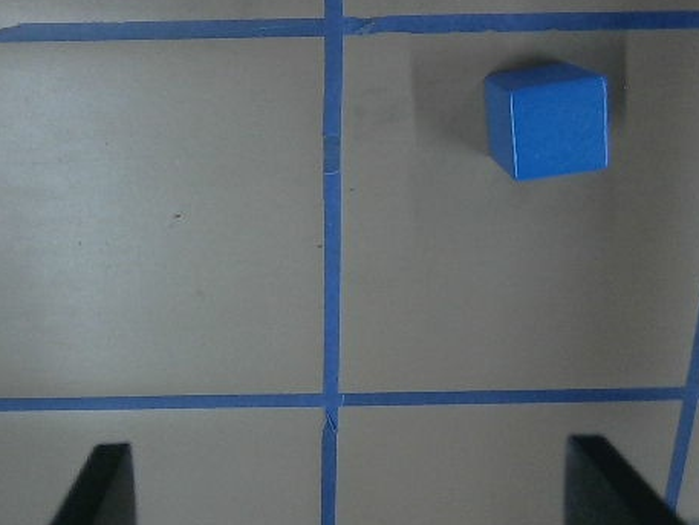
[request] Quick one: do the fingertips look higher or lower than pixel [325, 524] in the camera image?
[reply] Higher.
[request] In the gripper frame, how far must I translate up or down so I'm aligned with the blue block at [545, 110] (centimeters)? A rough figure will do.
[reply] Up by 8 cm.
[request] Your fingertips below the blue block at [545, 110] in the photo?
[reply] Yes.
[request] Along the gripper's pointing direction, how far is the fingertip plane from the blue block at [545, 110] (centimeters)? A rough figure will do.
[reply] Approximately 21 cm.
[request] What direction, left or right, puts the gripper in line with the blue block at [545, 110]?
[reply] Right.
